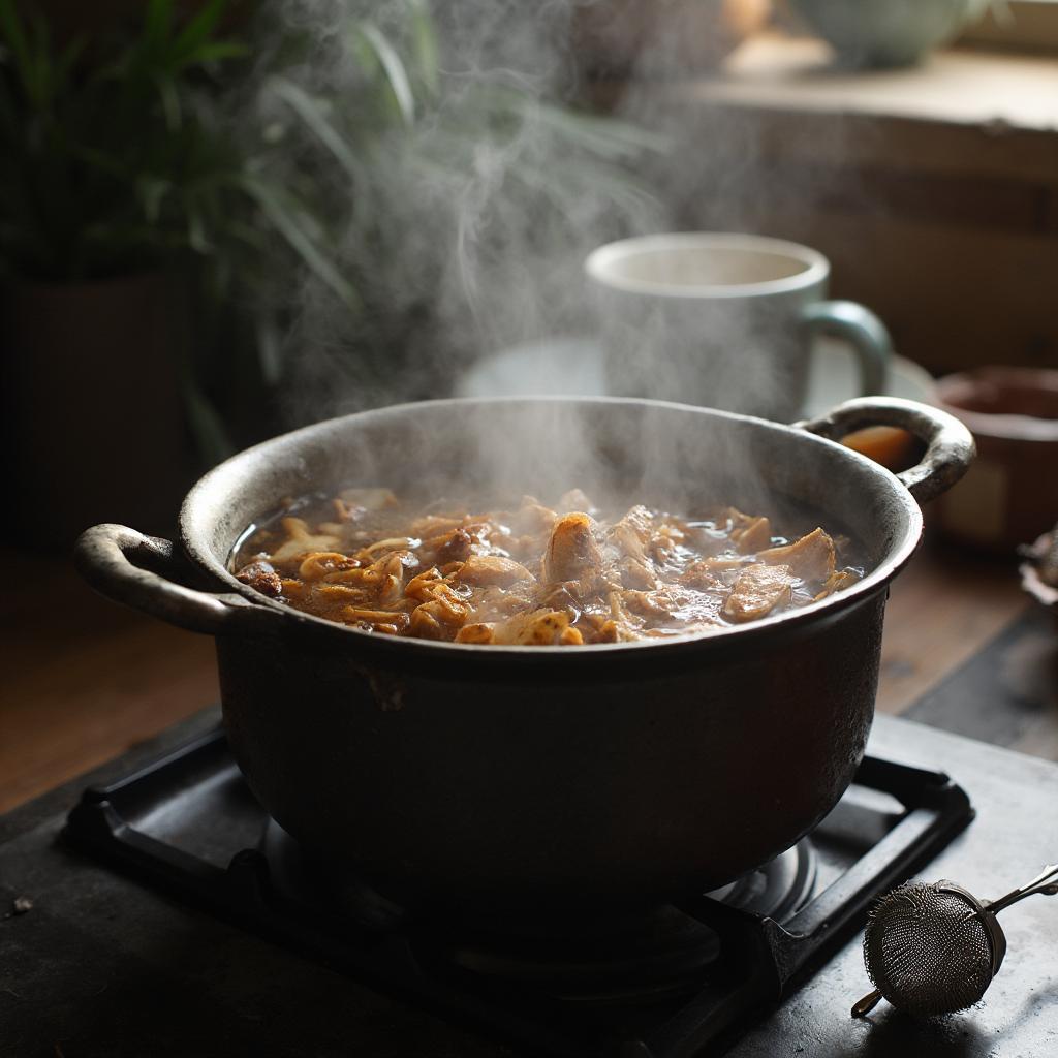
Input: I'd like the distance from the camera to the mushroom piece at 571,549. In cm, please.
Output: 68.7 cm.
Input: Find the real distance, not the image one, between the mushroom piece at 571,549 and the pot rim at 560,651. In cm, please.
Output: 10.2 cm.
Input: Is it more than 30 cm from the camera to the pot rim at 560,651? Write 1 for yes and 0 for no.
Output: 1
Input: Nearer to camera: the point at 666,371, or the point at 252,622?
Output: The point at 252,622.
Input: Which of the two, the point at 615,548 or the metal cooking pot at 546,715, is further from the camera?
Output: The point at 615,548.
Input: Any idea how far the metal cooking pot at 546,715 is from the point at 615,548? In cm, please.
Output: 12.2 cm.
